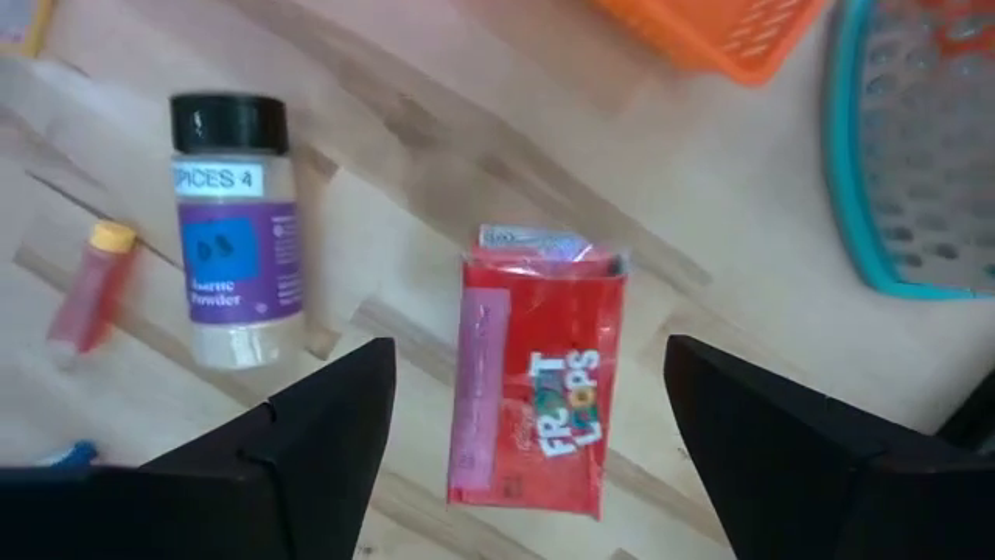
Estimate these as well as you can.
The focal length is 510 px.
Comparing the purple spice jar near (230, 234) with the grater near (918, 156), the fingertips are nearer to the purple spice jar.
To grasp the small red tube near (86, 283), the jaws have to slide left.
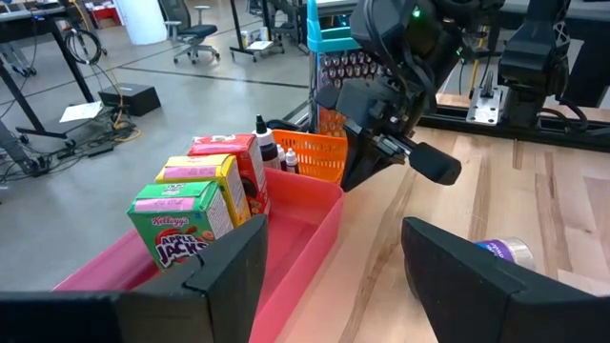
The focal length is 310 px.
To grasp the green box near (181, 229), the jaws have to slide left.
